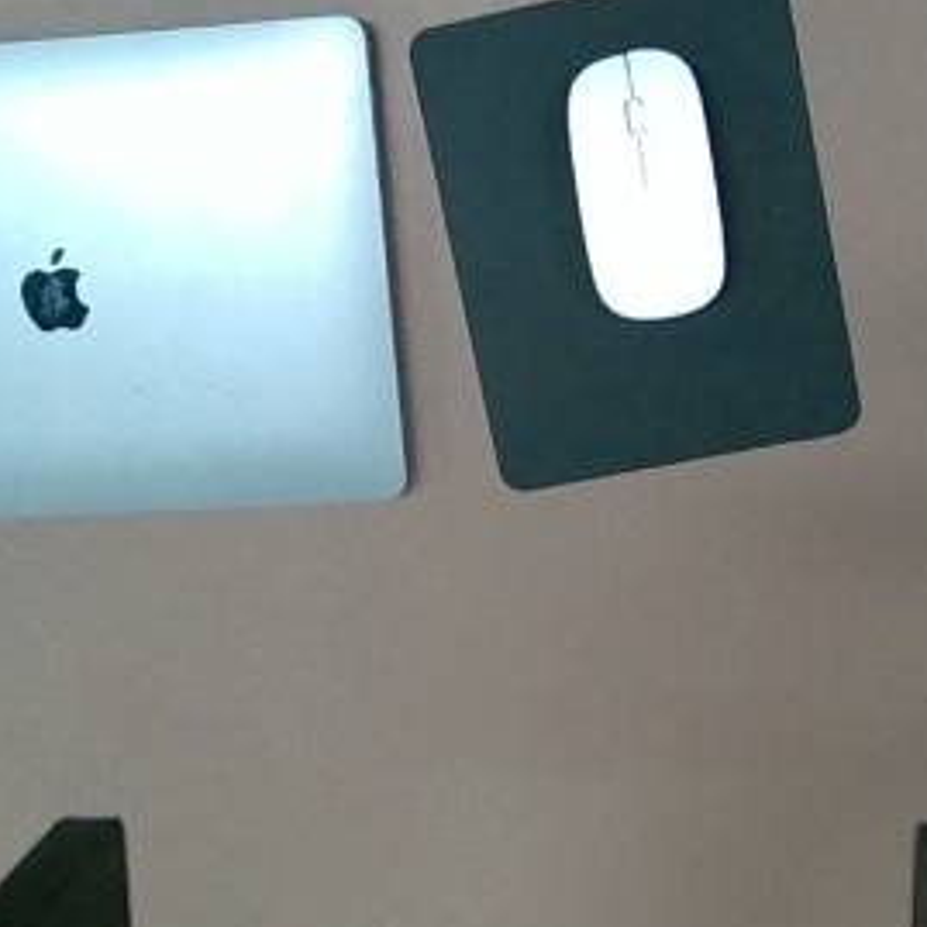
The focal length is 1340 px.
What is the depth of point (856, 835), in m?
0.626
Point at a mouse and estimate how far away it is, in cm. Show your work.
Position in the image: (649, 180)
Opposite edges: (625, 55), (667, 317)
Apparent size = √((667 − 625)² + (317 − 55)²) = 265 px
Real size ≈ 11.2 cm
Depth = focal length × real size / apparent size = 1340 × 11.2 / 265 = 56.6 cm
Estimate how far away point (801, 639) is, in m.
0.612
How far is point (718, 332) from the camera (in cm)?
59.0
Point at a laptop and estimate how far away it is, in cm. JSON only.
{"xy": [43, 273], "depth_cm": 59.2}
